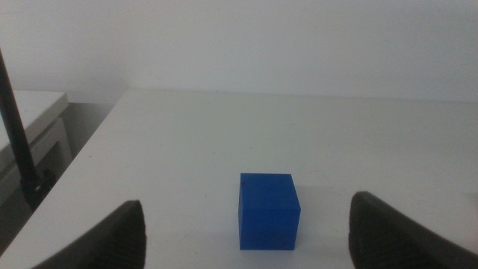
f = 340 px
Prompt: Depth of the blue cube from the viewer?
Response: about 0.287 metres

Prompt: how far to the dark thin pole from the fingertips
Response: about 0.417 metres

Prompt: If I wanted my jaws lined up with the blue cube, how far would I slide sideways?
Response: 0.022 metres right

